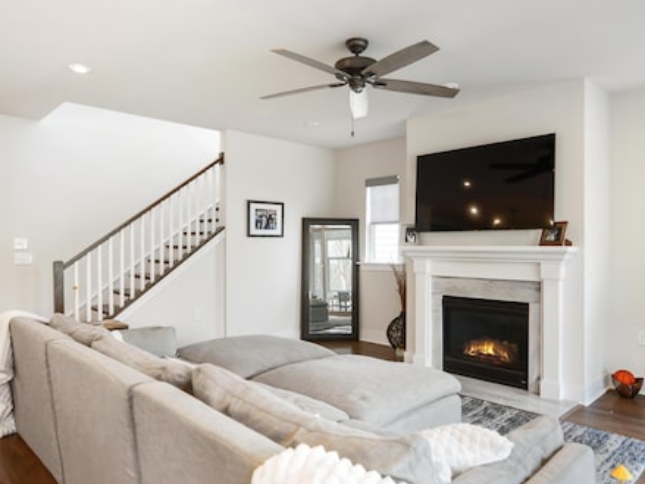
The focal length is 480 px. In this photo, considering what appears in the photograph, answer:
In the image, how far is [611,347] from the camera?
4158 millimetres

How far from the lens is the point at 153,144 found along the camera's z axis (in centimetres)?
689

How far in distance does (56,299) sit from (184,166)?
2937 millimetres

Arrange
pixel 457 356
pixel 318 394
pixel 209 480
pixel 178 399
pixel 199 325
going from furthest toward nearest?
1. pixel 199 325
2. pixel 457 356
3. pixel 318 394
4. pixel 178 399
5. pixel 209 480

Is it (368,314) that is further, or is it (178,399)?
(368,314)

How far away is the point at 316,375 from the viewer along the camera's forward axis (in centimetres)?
293

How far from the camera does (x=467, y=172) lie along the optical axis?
4525mm

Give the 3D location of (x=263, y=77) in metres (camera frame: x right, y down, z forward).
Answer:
(-0.48, -1.35, 3.94)

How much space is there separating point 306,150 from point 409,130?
190cm

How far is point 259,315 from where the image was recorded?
6092 millimetres

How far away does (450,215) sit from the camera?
470 centimetres

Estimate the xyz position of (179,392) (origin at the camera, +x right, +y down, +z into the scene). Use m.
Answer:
(-0.47, 0.49, 1.59)

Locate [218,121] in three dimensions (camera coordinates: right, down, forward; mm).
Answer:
(-1166, -1354, 5415)

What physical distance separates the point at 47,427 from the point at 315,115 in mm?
3692

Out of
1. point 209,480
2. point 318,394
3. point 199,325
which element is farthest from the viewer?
point 199,325

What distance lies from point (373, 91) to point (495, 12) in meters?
1.63

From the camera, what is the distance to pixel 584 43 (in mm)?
3165

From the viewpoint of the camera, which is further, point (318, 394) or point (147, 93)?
point (147, 93)

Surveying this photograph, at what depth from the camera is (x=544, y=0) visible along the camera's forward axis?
263cm

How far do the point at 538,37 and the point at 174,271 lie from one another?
4294mm

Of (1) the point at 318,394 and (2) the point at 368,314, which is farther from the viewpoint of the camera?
(2) the point at 368,314

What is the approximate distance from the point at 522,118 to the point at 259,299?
3.70 m

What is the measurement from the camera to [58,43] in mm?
3340
